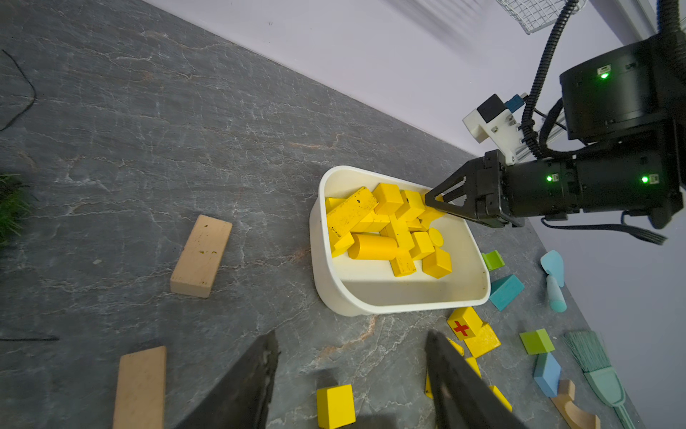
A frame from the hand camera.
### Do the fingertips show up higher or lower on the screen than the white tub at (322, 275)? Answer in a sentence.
The fingertips are lower in the picture.

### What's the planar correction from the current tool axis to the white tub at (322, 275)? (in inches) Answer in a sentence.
The sideways and vertical offset from the gripper's axis to the white tub at (322, 275) is 0.9 in to the left and 2.8 in down.

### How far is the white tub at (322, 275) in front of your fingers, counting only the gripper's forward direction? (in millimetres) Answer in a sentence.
Depth-wise, along the approach, the white tub at (322, 275) lies in front of the fingers by 122 mm.

